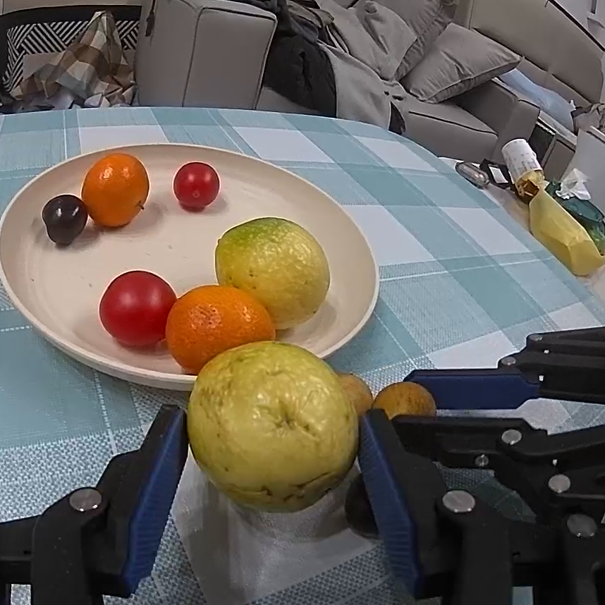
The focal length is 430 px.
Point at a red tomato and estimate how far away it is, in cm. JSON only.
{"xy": [136, 302], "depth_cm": 16.1}
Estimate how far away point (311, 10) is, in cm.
103.7
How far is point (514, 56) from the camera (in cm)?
124.2
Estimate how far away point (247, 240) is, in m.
0.180
